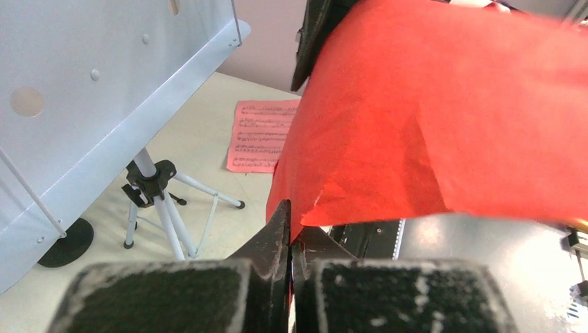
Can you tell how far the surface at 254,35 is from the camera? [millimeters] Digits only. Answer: 941
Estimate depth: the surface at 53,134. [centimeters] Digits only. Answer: 21.4
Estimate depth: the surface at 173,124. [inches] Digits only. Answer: 34.7
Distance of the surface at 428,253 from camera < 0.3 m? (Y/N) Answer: N
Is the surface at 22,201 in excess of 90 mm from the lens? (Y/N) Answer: Y
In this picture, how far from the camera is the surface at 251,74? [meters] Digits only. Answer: 1.054
